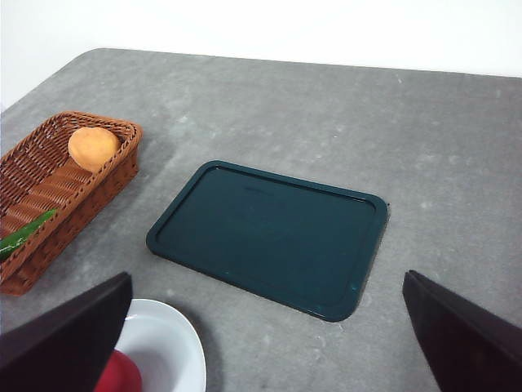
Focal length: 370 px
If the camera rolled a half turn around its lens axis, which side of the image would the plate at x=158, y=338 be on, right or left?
Right

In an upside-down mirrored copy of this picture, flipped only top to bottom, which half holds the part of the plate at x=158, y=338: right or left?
Left

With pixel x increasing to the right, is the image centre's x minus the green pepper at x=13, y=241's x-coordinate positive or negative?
Positive

